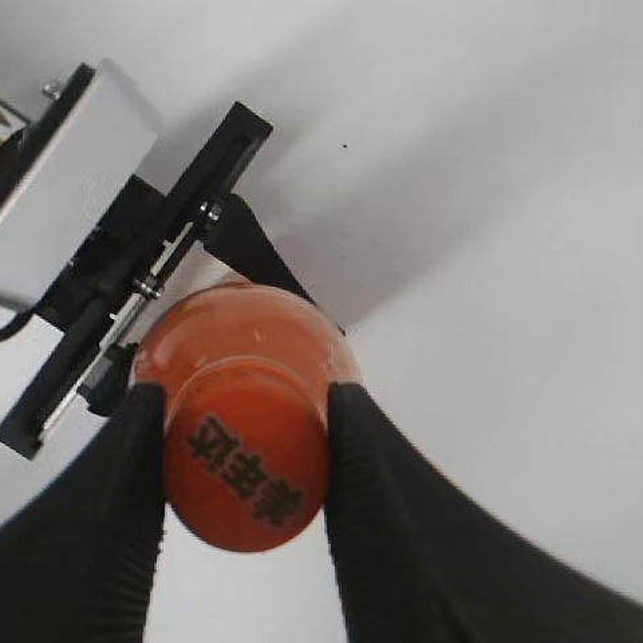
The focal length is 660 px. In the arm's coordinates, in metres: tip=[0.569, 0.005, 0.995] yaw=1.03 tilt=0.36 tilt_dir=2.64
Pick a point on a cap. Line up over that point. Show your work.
Cap: at (248, 470)
Going straight down, the gripper lands at: (248, 434)
Gap right in the image ≈ 0.000 m
Gap up in the image ≈ -0.001 m
Image right, in the arm's axes = (cos(yaw), sin(yaw)) = (cos(1.03), sin(1.03)) = (0.515, 0.857)
Image up, in the arm's axes = (-sin(yaw), cos(yaw)) = (-0.857, 0.515)
Move = gap right · image right + gap up · image up = 0.000 · (0.515, 0.857) + (-0.001) · (-0.857, 0.515) = (0.001, -0.001) m
Goal = tip + move = (0.569, 0.005) + (0.001, -0.001) = (0.570, 0.004) m
Length of the move = √(0.001² + (-0.001)²) = 0.001 m
Lined up already (within 0.02 m)? 0.001 < 0.02, so yes
